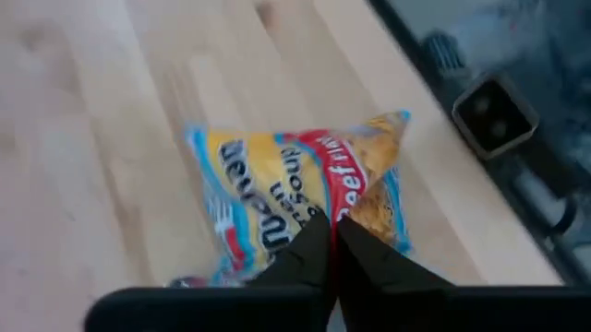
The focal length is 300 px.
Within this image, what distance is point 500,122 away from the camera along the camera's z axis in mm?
187

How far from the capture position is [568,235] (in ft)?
0.625

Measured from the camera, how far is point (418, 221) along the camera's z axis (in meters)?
0.188

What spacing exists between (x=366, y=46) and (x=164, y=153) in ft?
0.552

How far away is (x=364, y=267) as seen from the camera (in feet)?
0.215

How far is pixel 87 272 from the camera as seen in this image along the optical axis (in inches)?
6.57

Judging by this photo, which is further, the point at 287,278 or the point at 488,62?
the point at 488,62

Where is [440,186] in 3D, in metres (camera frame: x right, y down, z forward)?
(0.093, 0.012, 0.196)

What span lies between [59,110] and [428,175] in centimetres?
25.2

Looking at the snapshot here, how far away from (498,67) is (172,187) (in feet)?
0.842

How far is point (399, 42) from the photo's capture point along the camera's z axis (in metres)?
0.236

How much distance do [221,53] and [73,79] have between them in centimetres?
10.4

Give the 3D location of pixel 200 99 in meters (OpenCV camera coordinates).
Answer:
(-0.068, -0.049, 0.209)

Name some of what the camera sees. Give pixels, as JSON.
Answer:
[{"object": "noodle packet", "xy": [305, 199]}]

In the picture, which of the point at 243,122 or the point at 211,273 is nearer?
the point at 211,273

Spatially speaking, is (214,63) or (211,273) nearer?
(211,273)

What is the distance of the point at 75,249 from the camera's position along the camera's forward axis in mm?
171

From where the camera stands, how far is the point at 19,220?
17.4 centimetres
